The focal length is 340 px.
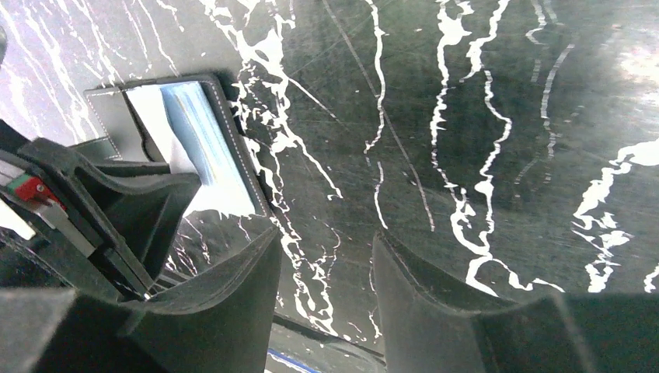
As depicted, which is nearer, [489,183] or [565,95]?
[565,95]

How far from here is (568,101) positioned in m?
0.119

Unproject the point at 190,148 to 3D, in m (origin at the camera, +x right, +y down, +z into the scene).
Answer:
(-0.098, -0.030, 0.237)

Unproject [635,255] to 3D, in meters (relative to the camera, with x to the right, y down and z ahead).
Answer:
(0.125, 0.027, 0.136)

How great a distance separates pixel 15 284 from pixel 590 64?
0.221m

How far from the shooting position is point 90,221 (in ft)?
0.468

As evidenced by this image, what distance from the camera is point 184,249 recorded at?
0.359 m

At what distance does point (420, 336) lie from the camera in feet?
0.232

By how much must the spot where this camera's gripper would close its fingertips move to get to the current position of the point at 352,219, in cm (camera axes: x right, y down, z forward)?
(2.1, 0.0, 5.7)

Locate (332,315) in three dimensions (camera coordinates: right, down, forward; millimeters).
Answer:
(2, 105, 283)

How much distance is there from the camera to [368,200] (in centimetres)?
19.1

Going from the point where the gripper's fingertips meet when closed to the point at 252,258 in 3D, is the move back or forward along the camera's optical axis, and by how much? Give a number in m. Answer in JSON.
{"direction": "back", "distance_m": 0.046}

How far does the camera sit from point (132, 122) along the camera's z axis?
0.845ft

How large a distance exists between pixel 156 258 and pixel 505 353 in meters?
0.201

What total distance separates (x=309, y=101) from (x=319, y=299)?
17.3 centimetres

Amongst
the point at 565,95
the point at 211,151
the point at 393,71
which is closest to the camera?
the point at 565,95

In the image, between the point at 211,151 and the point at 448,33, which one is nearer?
the point at 448,33

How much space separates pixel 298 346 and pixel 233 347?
30.9cm

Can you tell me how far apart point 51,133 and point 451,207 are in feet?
1.366

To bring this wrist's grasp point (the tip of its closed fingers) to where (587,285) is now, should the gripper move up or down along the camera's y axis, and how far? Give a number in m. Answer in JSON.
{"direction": "down", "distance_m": 0.027}

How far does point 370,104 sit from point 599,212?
10.5 cm

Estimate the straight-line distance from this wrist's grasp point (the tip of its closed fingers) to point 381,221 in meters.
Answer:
0.060

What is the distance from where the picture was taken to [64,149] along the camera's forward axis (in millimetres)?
129

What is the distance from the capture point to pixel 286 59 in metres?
0.167

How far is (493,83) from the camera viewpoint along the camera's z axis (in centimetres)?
12.7

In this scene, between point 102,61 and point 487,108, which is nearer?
point 487,108

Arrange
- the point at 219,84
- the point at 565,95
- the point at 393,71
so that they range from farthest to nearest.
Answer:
the point at 219,84 → the point at 393,71 → the point at 565,95
